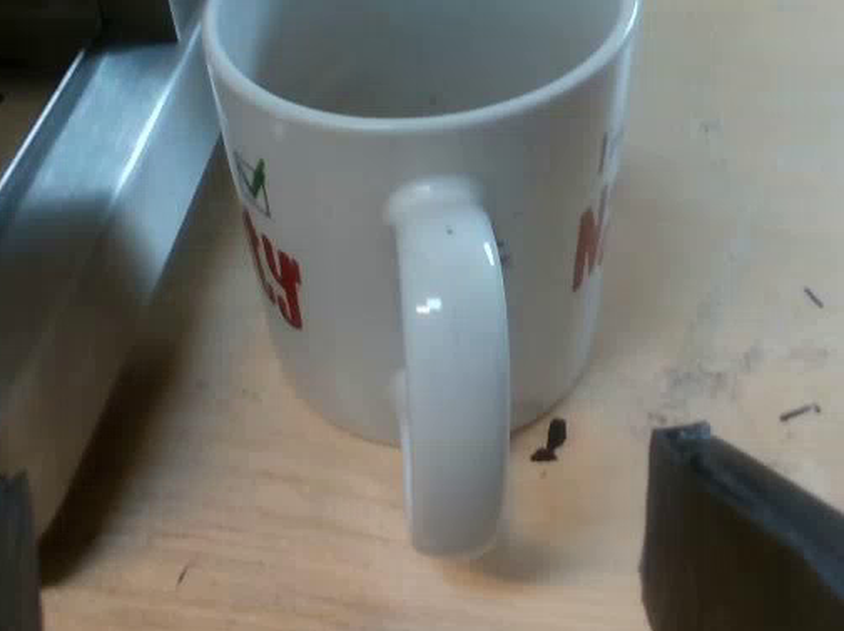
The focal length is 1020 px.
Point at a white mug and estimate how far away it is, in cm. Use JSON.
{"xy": [418, 52], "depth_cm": 24.1}
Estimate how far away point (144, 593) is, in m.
0.219
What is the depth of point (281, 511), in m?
0.230
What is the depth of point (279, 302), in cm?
22.2
